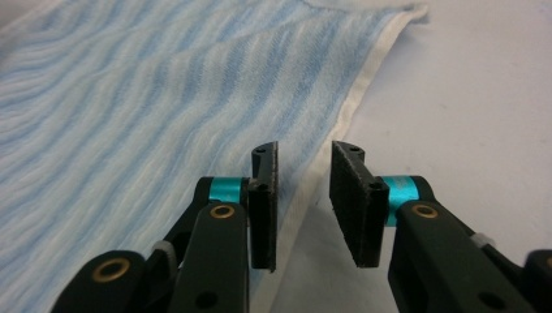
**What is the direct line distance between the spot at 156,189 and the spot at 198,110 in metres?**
0.047 m.

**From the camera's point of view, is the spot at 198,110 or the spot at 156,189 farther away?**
The spot at 198,110.

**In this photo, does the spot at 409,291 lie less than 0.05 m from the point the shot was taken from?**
No.

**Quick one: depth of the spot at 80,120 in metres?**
0.157 m.

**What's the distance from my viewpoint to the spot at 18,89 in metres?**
0.178 m.

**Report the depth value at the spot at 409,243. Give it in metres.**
0.062 m.

